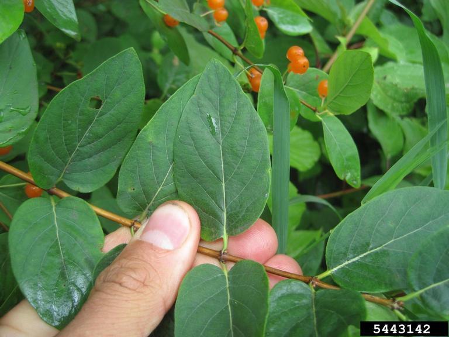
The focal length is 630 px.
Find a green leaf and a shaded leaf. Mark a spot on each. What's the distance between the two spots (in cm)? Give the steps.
Green leaf: pixel (221, 156), depth ~ 20.6 cm
Shaded leaf: pixel (89, 126), depth ~ 21.1 cm
Offset across the image ~ 4.6 cm
Depth offset = 21.1 - 20.6 = 0.5 cm
Distance = sqrt(offset across the image**2 + depth offset**2) = sqrt(4.6**2 + 0.5**2) = 4.6 cm
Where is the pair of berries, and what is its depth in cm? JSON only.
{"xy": [297, 60], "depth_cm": 25.7}
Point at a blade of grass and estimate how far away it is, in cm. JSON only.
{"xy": [406, 165], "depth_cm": 21.6}
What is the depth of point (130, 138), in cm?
21.4
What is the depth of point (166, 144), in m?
0.209
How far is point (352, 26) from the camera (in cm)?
31.6
